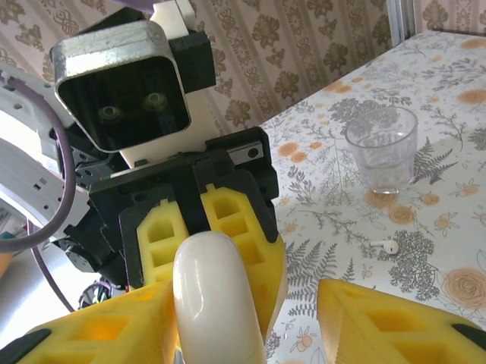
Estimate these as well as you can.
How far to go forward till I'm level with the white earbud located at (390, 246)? 203 mm.
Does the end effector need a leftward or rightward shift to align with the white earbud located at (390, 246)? Right.
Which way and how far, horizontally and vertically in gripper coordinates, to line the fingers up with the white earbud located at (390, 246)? Right by 167 mm, down by 137 mm.
